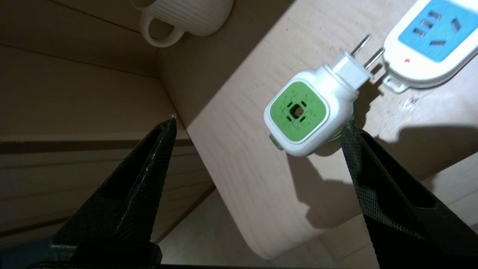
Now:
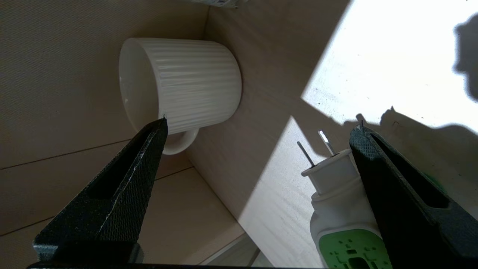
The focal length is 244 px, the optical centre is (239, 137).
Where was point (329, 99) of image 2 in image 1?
[294, 26]
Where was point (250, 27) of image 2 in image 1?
out of view
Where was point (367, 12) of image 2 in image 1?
out of view
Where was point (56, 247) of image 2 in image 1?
on the gripper
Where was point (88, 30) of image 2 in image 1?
out of view
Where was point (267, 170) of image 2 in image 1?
[228, 81]
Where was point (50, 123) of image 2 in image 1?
out of view
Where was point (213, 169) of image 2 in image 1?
[178, 80]
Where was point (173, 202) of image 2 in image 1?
[135, 91]
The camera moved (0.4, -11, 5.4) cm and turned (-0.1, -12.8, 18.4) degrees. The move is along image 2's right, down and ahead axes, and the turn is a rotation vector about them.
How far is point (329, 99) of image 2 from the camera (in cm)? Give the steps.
Same point in image 1: (294, 26)
Lens distortion: small
Without the rotation = (294, 26) rotated by (0.1, 12.8, -18.4) degrees = (312, -3)
Disparity in y = -3 − 99 = -102 px
Pixels from centre = -3 − 137 = -140 px
Depth = (focal length × move down − pixels from centre × move ahead) ÷ disparity = (244 × (-11) − (-140) × 5.4) ÷ (-102) = (-2684 − (-756)) ÷ (-102) = -1928 ÷ (-102) = 18.9 cm
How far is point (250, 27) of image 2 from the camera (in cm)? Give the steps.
Same point in image 1: out of view, so can't triangulate
Depth ≈ 22.8 cm
